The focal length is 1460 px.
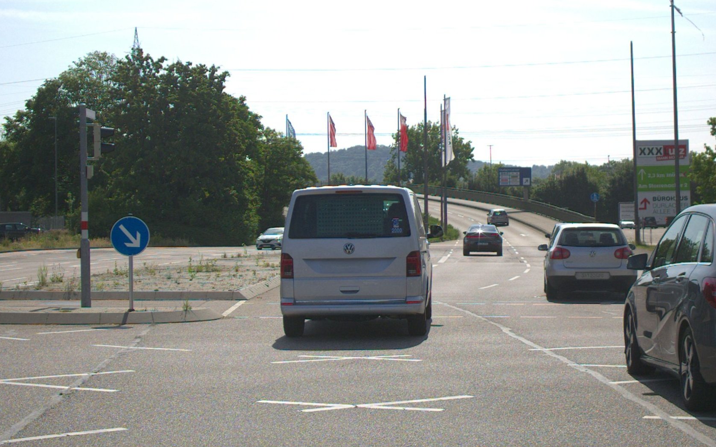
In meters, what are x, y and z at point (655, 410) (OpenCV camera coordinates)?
(2.21, 1.38, 10.89)

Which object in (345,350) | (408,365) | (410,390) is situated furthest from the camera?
(345,350)

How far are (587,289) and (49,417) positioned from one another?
694 inches

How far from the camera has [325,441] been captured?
9721 millimetres

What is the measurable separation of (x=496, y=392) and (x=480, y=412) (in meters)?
1.27

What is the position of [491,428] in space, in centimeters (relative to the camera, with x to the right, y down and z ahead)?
(92, 141, 1009)

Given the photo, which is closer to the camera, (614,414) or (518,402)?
(614,414)

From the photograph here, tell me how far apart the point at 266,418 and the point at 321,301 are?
681 cm

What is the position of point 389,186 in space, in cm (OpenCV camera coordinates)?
(38, -45, 1755)

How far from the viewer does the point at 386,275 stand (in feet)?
57.6

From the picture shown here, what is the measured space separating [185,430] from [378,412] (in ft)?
5.19

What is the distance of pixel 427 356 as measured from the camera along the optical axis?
50.7ft

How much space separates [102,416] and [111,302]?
15362 millimetres

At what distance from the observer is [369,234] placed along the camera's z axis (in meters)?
17.6

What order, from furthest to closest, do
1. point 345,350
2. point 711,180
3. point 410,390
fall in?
point 711,180 → point 345,350 → point 410,390

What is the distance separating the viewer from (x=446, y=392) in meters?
12.3

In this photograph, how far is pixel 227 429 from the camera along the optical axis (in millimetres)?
10126

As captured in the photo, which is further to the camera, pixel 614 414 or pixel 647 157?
pixel 647 157

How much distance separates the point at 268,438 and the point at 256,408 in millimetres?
1599

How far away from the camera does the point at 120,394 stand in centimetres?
1241

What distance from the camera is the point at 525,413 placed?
1077cm

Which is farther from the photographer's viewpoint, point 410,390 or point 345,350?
point 345,350

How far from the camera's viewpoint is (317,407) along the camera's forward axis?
11347 mm
